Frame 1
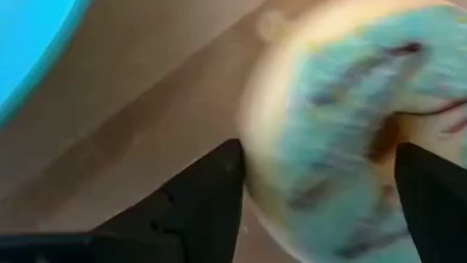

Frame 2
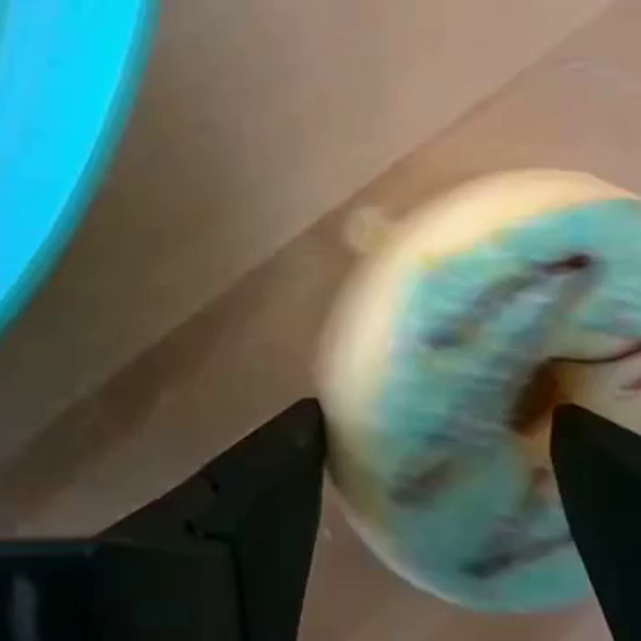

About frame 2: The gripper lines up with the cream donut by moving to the right.
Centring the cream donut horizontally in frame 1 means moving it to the left.
